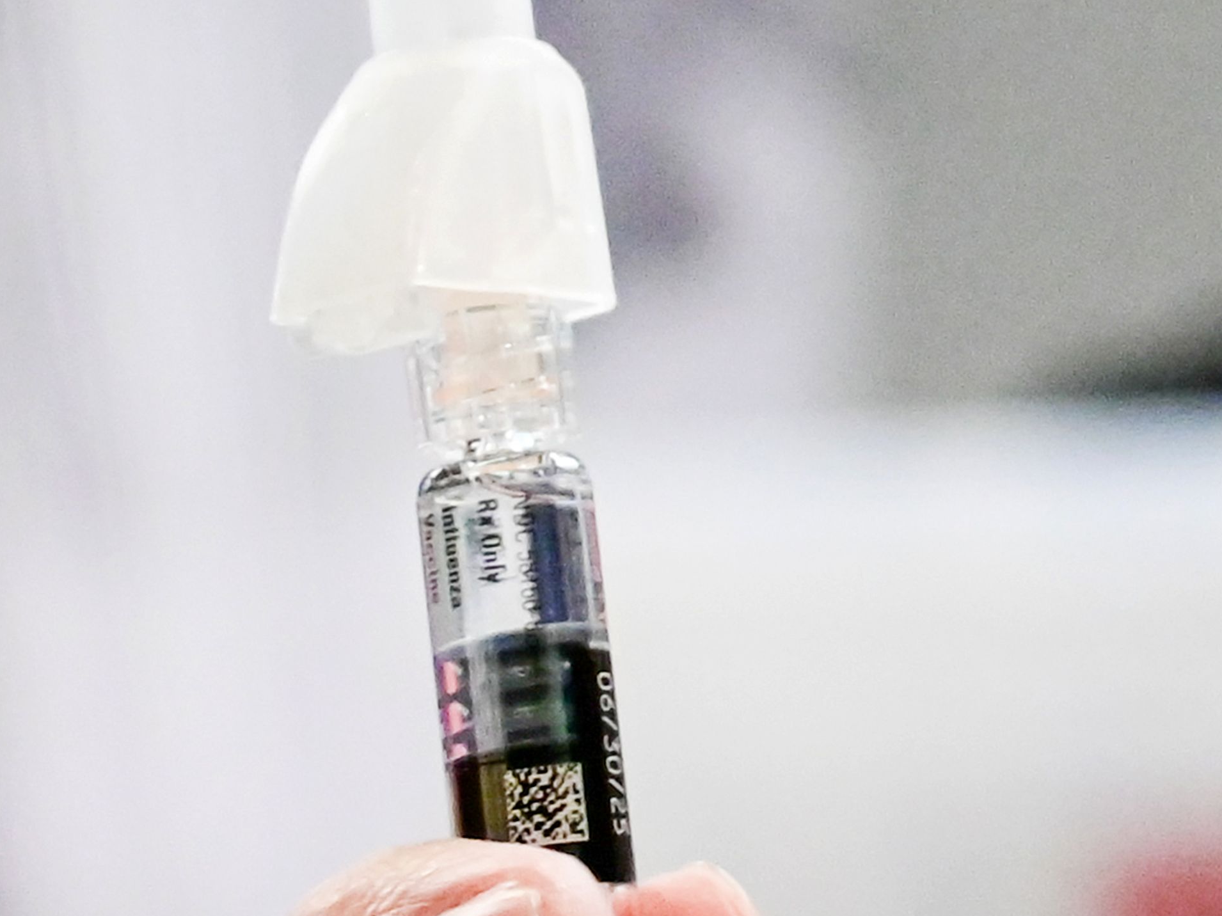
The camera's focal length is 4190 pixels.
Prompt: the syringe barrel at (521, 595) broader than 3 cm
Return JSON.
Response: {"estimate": false}

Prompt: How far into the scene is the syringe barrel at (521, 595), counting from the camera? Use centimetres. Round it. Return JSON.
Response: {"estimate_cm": 26}

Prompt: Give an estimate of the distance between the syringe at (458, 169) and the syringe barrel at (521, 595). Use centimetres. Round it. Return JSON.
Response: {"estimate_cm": 3}

